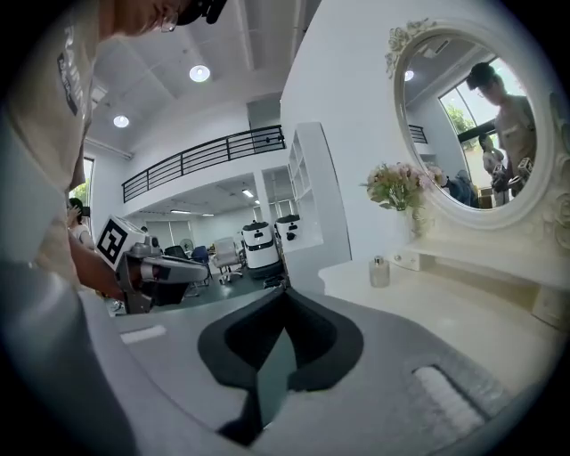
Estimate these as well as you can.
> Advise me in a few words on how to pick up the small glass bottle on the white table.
Grip its sides gently, keeping it upright.
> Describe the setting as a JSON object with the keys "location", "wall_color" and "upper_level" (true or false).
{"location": "indoor room with a high ceiling", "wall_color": "white", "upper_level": true}
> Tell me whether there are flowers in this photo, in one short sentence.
Yes, there is a bunch of flowers beside the mirror.
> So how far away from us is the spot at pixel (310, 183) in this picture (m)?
1.14 m
